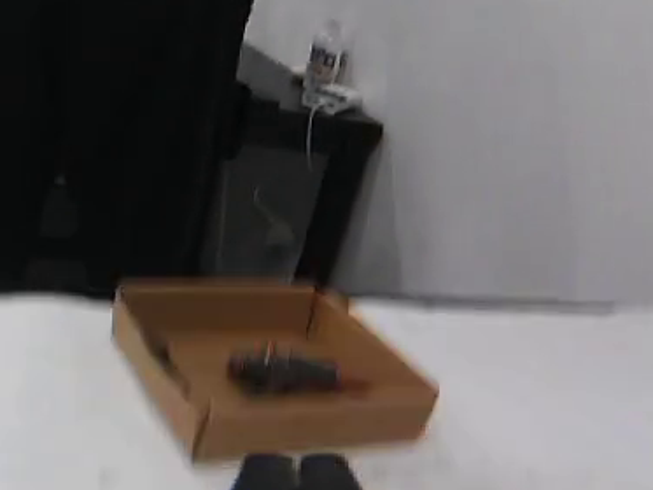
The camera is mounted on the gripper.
What's the depth of the spot at pixel <377, 147> in this frame? 157.8 centimetres
What's the depth of the spot at pixel <480, 473> in this frame? 51.1 centimetres
What's the depth of the spot at pixel <233, 135> in this frame? 150.5 centimetres
What's the depth of the spot at pixel <167, 366> in this frame? 47.1 centimetres
What's the depth of the spot at pixel <209, 408> in this frame? 42.9 centimetres
What's the depth of the spot at pixel <522, 209> in this frame? 122.7 centimetres
please estimate depth for the spot at pixel <254, 331> 60.7 centimetres
